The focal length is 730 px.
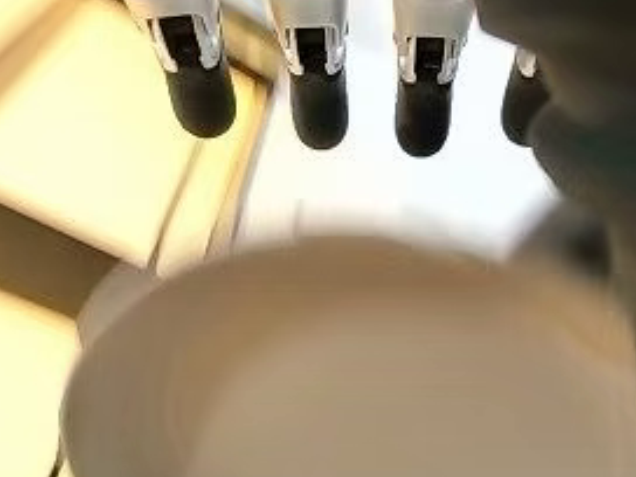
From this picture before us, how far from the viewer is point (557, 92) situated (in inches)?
2.59

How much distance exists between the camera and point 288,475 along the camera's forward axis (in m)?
0.241

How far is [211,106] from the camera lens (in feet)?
0.568

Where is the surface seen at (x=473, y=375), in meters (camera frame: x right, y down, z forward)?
(0.054, 0.048, 0.247)

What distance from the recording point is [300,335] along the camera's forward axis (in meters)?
0.260

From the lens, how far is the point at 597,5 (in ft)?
0.186

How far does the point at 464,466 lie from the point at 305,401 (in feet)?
0.190

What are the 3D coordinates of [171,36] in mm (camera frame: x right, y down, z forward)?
(-29, -41, 153)

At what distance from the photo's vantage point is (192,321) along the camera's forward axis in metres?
0.256

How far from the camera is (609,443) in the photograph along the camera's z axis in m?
0.225

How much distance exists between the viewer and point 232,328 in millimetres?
258

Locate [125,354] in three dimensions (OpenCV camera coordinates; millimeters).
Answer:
(-65, 40, 249)

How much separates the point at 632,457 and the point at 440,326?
0.074 meters

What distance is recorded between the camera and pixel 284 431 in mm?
247
